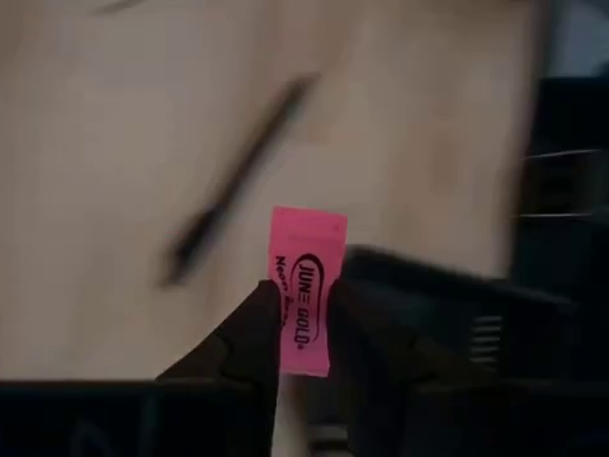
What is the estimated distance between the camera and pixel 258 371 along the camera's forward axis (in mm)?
62

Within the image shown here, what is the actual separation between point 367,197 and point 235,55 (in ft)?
0.386

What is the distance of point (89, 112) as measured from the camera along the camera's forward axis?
0.200 m

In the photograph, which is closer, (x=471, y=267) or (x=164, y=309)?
(x=164, y=309)

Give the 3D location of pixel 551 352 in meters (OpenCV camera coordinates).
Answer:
(0.147, 0.074, 0.257)

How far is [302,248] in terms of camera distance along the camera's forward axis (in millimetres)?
101

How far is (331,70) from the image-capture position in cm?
25.9

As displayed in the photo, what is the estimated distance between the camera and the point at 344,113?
0.859 ft

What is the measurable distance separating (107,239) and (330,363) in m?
0.154

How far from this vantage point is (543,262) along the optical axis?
29.8 cm

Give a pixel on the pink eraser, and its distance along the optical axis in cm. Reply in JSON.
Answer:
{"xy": [305, 292], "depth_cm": 10.2}

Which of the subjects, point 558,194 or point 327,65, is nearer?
point 327,65

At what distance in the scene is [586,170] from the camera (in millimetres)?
274

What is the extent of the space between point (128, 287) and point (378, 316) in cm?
16.4

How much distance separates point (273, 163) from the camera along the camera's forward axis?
0.241m

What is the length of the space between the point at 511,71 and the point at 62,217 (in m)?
0.324

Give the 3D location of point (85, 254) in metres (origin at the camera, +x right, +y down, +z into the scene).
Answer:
(-0.111, 0.013, 0.198)

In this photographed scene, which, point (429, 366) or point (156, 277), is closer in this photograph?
point (429, 366)
